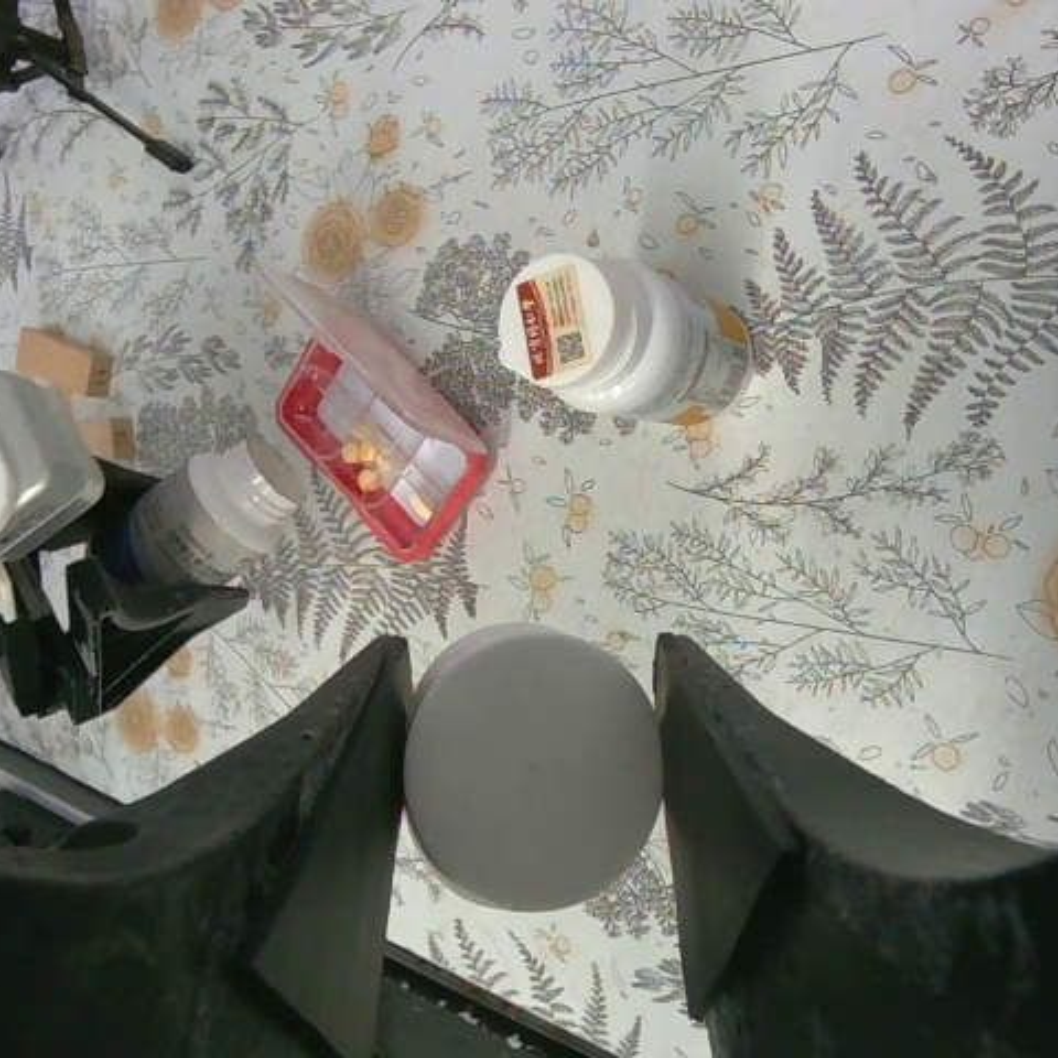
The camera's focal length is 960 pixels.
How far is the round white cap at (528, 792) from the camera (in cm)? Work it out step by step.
True size: about 3.9 cm
Opposite edges: (506, 906), (561, 634)
Size in pixels = sqrt((561 - 506)^2 + (906 - 634)^2) = 278 px
Distance = focal length * true size / size in pixels = 960 * 3.9 / 278 = 13.5 cm
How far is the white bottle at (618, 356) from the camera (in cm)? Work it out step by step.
True size: about 4.6 cm
Opposite edges: (593, 412), (657, 273)
Size in pixels = sqrt((657 - 593)^2 + (412 - 273)^2) = 153 px
Distance = focal length * true size / size in pixels = 960 * 4.6 / 153 = 28.9 cm
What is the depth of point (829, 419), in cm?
34.9
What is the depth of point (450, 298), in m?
0.43
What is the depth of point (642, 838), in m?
0.13
